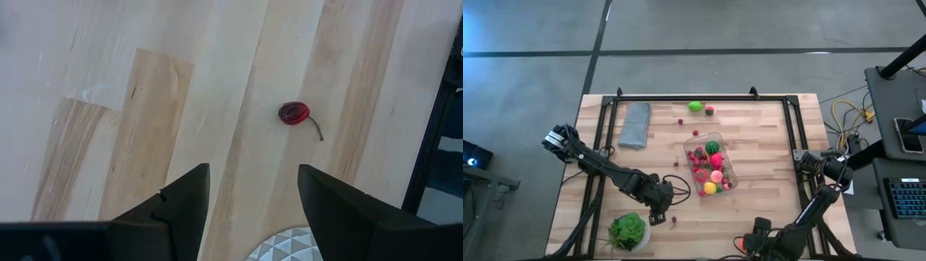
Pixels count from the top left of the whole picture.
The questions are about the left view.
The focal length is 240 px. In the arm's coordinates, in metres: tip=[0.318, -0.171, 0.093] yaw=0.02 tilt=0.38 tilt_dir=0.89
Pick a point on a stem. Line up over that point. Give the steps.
Stem: pixel (318, 128)
Spot straight below the gripper: (220, 150)
Error right in the image ≈ 0.086 m
Error up in the image ≈ 0.017 m
Image right, in the arm's axes = (cos(yaw), sin(yaw)) = (cos(0.02), sin(0.02)) = (1.000, 0.020)
Image up, in the arm's axes = (-sin(yaw), cos(yaw)) = (-0.020, 1.000)
Move = error right × image right + error up × image up = 0.086 × (1.000, 0.020) + 0.017 × (-0.020, 1.000) = (0.086, 0.019) m
Target = tip + move = (0.318, -0.171) + (0.086, 0.019) = (0.404, -0.152) m
Length of the move = √(0.086² + 0.019²) = 0.088 m
Already lined up (within 0.02 m)? 0.088 ≥ 0.02, so no
